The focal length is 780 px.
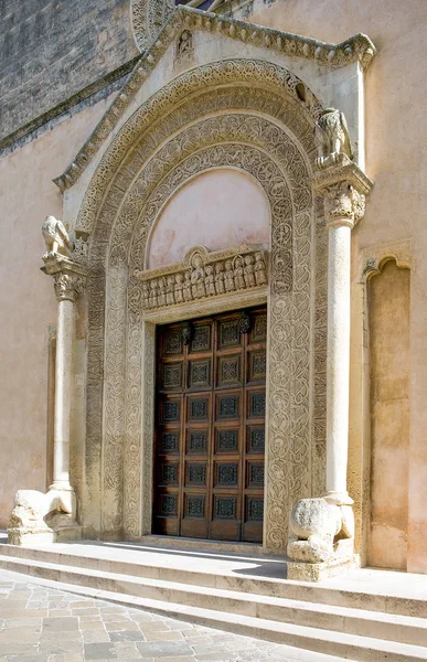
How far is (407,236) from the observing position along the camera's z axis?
21.0 feet

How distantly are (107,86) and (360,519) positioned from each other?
20.5 feet

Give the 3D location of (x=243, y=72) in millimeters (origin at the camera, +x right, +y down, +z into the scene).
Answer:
(299, -2593, 7777)

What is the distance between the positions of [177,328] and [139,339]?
1.48ft

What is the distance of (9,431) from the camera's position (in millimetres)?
10367

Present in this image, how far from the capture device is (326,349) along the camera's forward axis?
6848 mm

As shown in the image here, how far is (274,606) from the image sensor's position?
551 centimetres

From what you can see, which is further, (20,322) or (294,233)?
(20,322)

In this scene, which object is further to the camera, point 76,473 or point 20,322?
point 20,322

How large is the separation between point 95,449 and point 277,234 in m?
3.28

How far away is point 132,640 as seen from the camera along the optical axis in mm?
5359

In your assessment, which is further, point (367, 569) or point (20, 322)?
point (20, 322)

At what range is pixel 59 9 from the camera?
10766 mm

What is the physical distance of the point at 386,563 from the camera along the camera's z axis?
632cm

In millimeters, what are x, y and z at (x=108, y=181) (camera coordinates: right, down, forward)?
(-1246, -1778, 9227)

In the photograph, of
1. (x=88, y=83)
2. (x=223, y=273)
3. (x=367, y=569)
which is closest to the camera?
(x=367, y=569)

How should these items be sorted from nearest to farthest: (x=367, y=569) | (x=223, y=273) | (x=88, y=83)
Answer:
(x=367, y=569), (x=223, y=273), (x=88, y=83)

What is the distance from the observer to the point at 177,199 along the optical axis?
873 cm

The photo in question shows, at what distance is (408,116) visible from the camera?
6605mm

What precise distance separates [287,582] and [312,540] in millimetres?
354

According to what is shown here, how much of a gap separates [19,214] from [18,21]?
3077 mm

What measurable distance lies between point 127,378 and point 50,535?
6.19 ft

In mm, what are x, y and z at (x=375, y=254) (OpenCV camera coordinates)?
(1379, -652, 6598)
